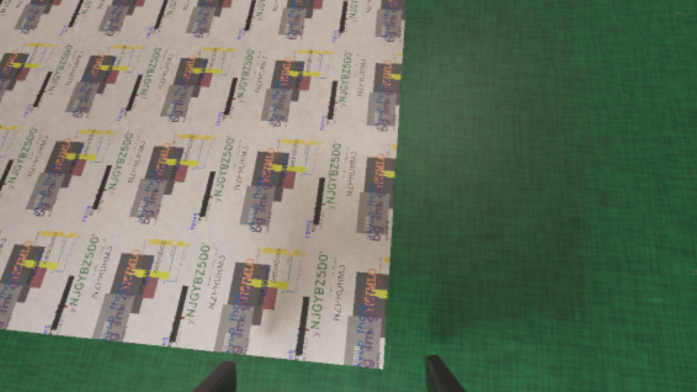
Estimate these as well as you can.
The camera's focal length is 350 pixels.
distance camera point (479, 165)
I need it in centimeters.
15.6 centimeters.
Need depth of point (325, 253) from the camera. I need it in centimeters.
15.1 centimeters.
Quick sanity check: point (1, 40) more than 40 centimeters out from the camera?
No.
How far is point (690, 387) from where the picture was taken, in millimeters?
121 millimeters.
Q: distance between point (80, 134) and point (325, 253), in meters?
0.141 meters.
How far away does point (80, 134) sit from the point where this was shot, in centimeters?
18.4 centimeters.
